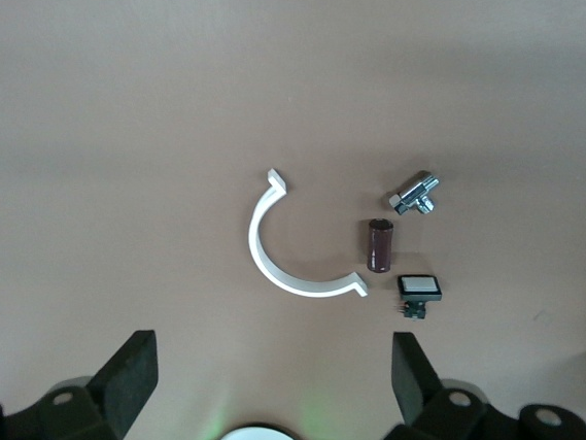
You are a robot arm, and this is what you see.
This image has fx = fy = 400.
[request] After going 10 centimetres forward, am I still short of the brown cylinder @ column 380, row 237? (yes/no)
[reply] Yes
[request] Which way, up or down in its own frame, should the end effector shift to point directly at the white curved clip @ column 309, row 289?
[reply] Down
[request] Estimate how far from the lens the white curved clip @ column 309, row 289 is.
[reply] 51.7 centimetres
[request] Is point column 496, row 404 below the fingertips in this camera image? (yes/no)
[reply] Yes
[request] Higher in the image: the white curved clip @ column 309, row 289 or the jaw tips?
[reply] The white curved clip @ column 309, row 289
